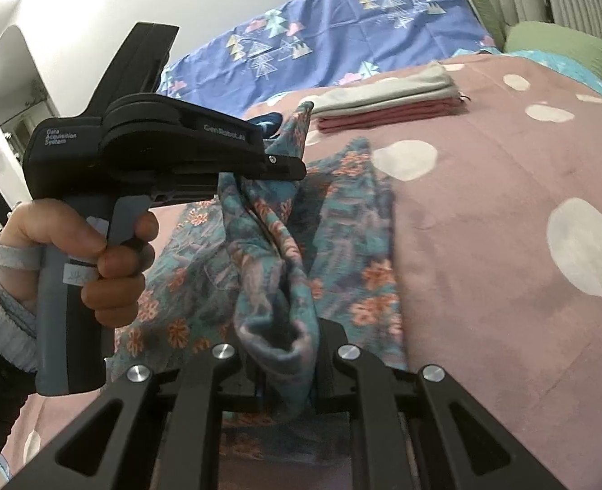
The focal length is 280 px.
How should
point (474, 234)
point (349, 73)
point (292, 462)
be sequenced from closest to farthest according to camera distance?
1. point (292, 462)
2. point (474, 234)
3. point (349, 73)

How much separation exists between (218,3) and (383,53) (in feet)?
2.73

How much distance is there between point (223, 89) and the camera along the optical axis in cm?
102.1

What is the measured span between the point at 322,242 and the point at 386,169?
9.4cm

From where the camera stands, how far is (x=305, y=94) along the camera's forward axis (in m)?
0.67

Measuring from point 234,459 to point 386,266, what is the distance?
0.14 m

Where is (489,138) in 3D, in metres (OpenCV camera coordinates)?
(0.182, -0.097, 0.205)

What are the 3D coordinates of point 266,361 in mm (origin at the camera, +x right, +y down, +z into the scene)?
(-10, 35, 77)

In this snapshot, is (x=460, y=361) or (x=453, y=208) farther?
(x=453, y=208)

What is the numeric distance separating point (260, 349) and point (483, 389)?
0.348 ft

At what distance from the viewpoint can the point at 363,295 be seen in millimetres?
161

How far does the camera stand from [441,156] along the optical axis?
217 millimetres

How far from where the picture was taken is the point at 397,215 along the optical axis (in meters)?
0.19

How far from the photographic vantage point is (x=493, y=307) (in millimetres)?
120

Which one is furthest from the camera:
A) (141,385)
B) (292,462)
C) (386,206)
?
(386,206)

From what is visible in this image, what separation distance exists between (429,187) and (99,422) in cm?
23.1

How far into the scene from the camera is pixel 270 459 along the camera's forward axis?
10.7 centimetres

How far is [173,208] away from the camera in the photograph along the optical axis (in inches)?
15.16

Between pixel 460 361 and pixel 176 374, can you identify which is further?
pixel 460 361

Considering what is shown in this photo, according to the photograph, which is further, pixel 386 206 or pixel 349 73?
pixel 349 73

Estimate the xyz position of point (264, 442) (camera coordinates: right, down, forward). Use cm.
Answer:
(-1.6, 10.0, 11.3)

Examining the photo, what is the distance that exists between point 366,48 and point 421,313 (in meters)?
1.08

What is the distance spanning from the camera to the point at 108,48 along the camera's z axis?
104.3 cm
